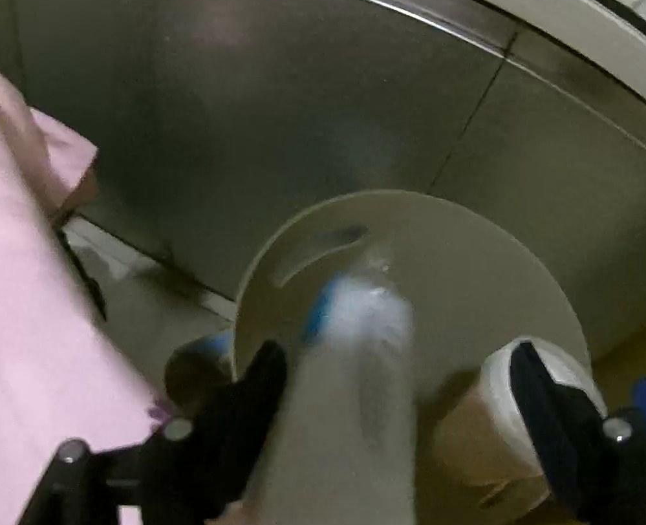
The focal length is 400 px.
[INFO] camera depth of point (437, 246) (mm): 263
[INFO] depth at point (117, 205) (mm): 657
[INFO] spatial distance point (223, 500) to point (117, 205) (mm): 699
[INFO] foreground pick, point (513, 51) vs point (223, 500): point (223, 500)
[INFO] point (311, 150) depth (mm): 409
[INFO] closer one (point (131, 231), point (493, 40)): point (493, 40)
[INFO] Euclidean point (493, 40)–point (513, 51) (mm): 19
